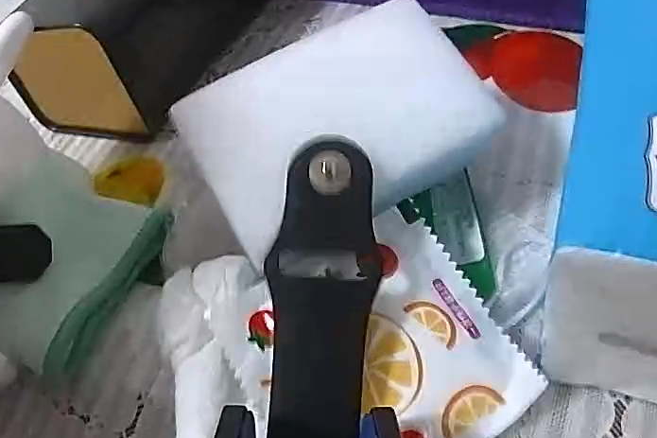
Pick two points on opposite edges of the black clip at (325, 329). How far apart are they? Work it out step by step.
Physical size ≈ 2.1 cm
Opposite edges: (273, 326), (367, 333)
Size in pixels = √((367 - 273)² + (333 - 326)²) = 94 px
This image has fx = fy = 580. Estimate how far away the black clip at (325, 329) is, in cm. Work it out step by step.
Depth = focal length × physical size / size in pixels = 580 × 2.1 / 94 = 13.0 cm
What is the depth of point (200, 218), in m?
0.20
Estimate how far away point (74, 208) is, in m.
0.18
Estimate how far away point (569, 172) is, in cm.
10.9
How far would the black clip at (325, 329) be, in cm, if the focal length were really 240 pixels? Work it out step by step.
Depth = focal length × physical size / size in pixels = 240 × 2.1 / 94 = 5.4 cm
